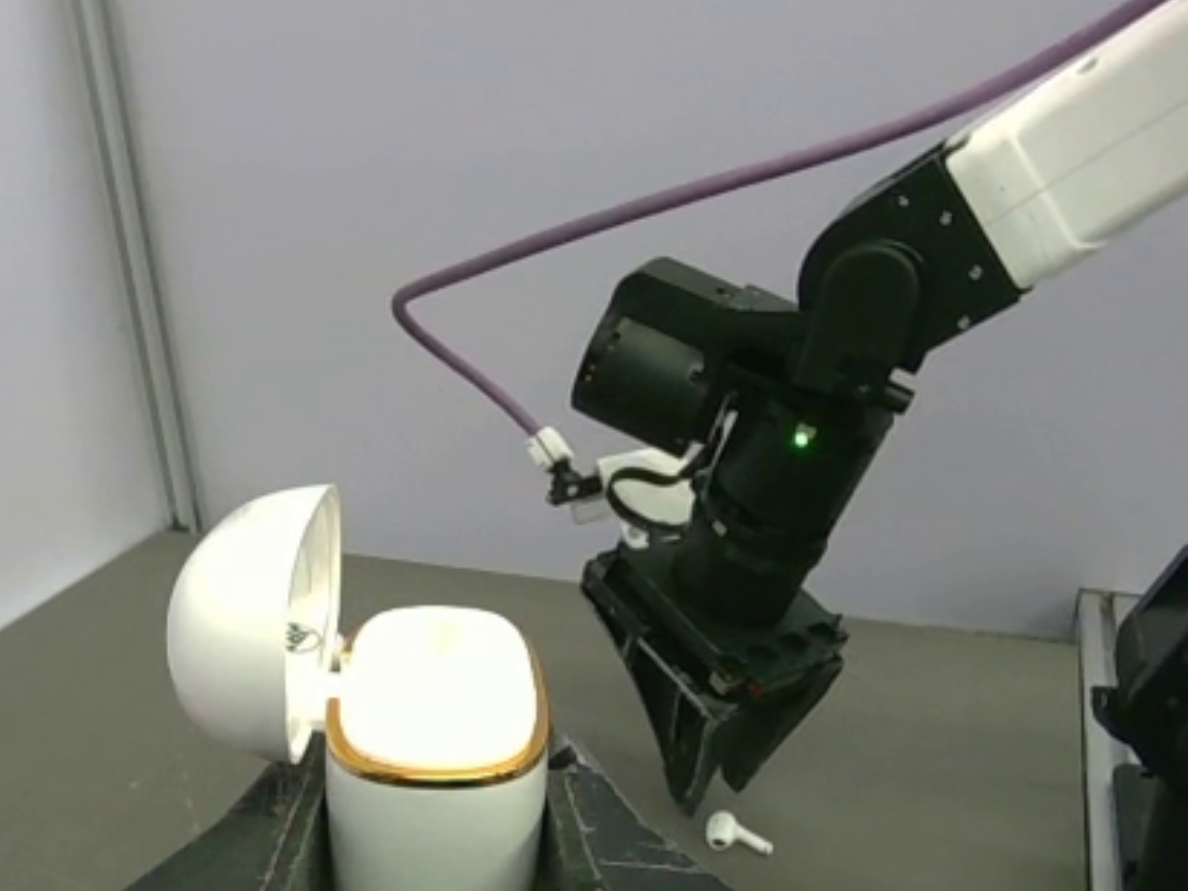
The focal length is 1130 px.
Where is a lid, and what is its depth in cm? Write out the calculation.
Location: (252, 624)
Edge pixels: (253, 500), (253, 754)
Size in the image = 754 − 500 = 254 px
Actual size ≈ 2.9 cm
Distance from the camera = focal length × actual size / size in the image = 1130 × 2.9 / 254 = 12.9 cm
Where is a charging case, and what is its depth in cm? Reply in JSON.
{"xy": [431, 710], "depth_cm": 11.6}
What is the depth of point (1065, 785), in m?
0.57
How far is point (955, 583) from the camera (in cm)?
76.6
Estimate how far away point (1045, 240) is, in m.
0.36
